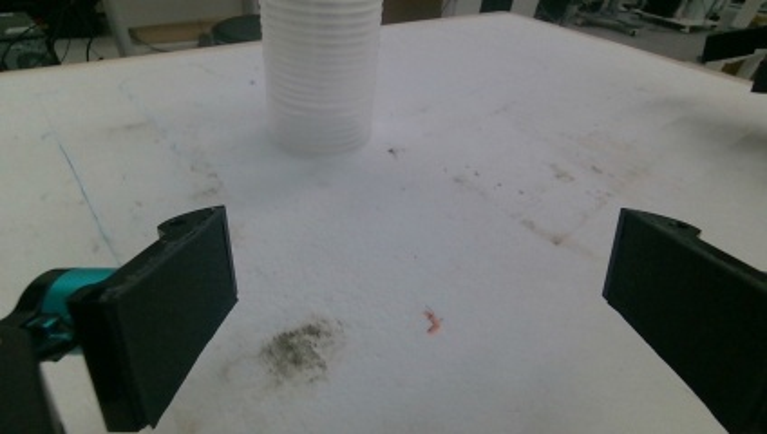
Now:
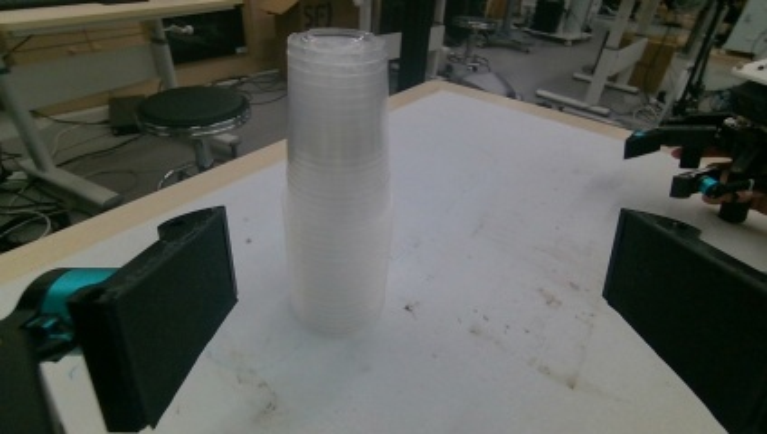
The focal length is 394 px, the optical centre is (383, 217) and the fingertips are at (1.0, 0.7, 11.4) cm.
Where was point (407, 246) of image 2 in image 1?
[413, 110]
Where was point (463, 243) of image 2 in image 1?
[478, 118]
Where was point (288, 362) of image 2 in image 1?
[246, 165]
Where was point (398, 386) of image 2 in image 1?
[353, 201]
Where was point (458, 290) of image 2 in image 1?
[455, 148]
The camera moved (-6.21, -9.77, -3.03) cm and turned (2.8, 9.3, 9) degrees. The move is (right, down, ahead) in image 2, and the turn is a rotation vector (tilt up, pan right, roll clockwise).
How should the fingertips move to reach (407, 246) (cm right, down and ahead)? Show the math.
Same point in image 1: (413, 110)
Lens distortion: small
Without the rotation = (413, 110) rotated by (-2.8, -9.3, -9) degrees = (334, 132)
Shift in y = 132 - 246 = -114 px
Pixels from centre = 132 - 217 = -85 px
Depth = (focal length · move down - pixels from centre · move ahead) / shift = (394 · (-9.77) - (-85) · (-3.03)) / (-114) = (-3849.38 - 257.55) / (-114) = -4106.93 / (-114) = 36.0 cm
Right of the camera = (x - centre x) · depth / focal length = (407 - 383) · 36.0 / 394 = 2.2 cm
Down from the camera = (y - centre y) · depth / focal length = (246 - 217) · 36.0 / 394 = 2.6 cm
From the fingertips = (right, down, depth) - fingertips = (2.2, 2.6, 36.0) - (1.0, 0.7, 11.4) = (1.2, 1.9, 24.6) cm
Between the fingers? no
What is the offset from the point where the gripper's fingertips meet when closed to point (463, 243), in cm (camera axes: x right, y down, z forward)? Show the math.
Same point in image 1: (478, 118)
Lens distortion: small
Without the rotation = (478, 118) rotated by (-2.8, -9.3, -9) degrees = (397, 132)
Shift in y = 132 - 243 = -111 px
Pixels from centre = 132 - 217 = -85 px
Depth = (focal length · move down - pixels from centre · move ahead) / shift = (394 · (-9.77) - (-85) · (-3.03)) / (-111) = (-3849.38 - 257.55) / (-111) = -4106.93 / (-111) = 37.0 cm
Right of the camera = (x - centre x) · depth / focal length = (463 - 383) · 37.0 / 394 = 7.5 cm
Down from the camera = (y - centre y) · depth / focal length = (243 - 217) · 37.0 / 394 = 2.4 cm
From the fingertips = (right, down, depth) - fingertips = (7.5, 2.4, 37.0) - (1.0, 0.7, 11.4) = (6.5, 1.7, 25.6) cm
Between the fingers? no
